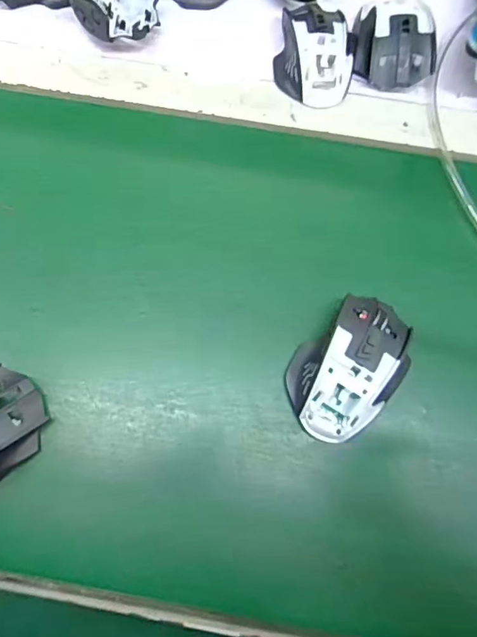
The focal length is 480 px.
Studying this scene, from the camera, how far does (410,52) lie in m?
0.452

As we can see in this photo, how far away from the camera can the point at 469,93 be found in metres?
0.482

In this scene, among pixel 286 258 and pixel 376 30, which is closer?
pixel 286 258

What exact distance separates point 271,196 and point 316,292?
0.093 meters

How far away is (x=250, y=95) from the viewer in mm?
454

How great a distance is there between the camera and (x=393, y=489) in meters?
0.515

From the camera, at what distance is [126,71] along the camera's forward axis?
443 mm

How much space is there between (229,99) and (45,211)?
8.11 inches

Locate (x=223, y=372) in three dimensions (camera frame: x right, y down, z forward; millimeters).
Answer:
(-14, 44, 404)

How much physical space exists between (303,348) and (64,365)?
0.204 meters

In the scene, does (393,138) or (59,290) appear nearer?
(59,290)

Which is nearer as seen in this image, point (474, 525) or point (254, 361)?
point (254, 361)

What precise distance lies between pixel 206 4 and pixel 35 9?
177 millimetres

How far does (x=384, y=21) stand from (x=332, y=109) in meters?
0.096

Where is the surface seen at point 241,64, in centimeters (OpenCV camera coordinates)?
(0.3, -25.5, 46.5)

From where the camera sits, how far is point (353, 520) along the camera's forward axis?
544 millimetres

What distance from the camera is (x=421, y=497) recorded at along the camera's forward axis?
0.496m

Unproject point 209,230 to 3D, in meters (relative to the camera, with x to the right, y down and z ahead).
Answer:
(-0.027, -0.079, 0.421)

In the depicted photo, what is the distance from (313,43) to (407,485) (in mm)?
434

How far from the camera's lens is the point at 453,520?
0.477m

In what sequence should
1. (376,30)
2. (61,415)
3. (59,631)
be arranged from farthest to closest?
(376,30) → (61,415) → (59,631)

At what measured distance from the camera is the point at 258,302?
1.359 ft

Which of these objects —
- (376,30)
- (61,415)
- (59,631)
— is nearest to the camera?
(59,631)
